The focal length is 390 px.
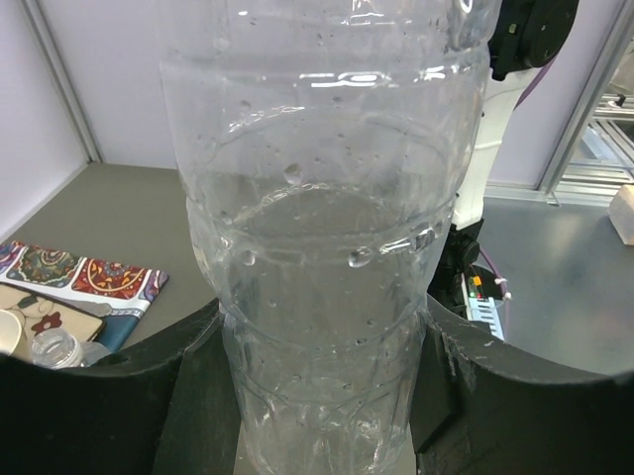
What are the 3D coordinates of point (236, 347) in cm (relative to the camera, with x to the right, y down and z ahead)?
(-2.4, 3.1, 11.0)

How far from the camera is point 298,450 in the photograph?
12.0 cm

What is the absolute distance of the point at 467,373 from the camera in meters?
0.076

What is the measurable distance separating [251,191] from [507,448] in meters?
0.069

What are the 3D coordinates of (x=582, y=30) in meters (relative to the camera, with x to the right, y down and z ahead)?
(0.427, -0.341, 0.627)

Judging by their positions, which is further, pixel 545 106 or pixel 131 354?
pixel 545 106

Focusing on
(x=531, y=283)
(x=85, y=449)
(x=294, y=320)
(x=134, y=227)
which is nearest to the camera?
(x=85, y=449)

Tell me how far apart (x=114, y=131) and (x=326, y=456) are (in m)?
0.936

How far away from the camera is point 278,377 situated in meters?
0.109

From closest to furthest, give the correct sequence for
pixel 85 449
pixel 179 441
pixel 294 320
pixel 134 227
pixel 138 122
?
pixel 85 449
pixel 179 441
pixel 294 320
pixel 134 227
pixel 138 122

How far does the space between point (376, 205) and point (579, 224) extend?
2.681ft

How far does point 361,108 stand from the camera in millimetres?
81

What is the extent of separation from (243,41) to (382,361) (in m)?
0.087

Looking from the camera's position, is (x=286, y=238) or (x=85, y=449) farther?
(x=286, y=238)

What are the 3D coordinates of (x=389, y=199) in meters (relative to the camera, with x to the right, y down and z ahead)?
(0.016, -0.009, 0.089)

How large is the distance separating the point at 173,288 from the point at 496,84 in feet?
1.688

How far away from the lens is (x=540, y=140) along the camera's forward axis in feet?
2.485

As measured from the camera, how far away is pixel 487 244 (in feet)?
2.278

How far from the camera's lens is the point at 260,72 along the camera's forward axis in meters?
0.079

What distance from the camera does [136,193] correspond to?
0.794m

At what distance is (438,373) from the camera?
91 millimetres

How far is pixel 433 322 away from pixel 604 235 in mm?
797

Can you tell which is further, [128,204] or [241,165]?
[128,204]
